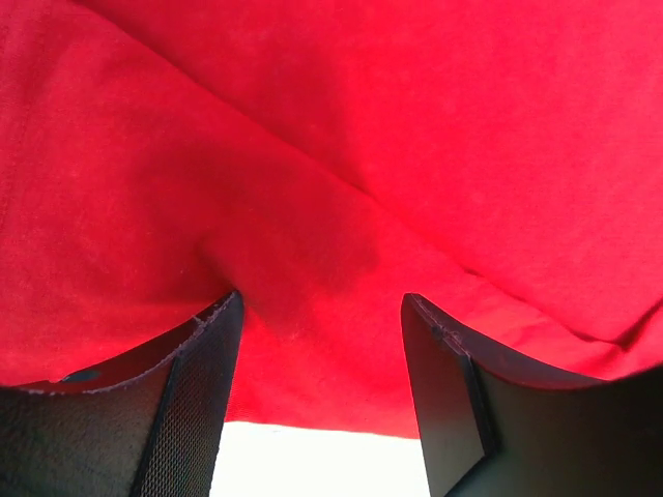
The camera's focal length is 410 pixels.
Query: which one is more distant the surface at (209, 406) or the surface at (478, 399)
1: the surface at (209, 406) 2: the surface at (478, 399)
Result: 1
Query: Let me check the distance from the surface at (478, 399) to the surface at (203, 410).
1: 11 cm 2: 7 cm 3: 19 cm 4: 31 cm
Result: 2
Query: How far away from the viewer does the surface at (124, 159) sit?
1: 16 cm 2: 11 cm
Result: 2
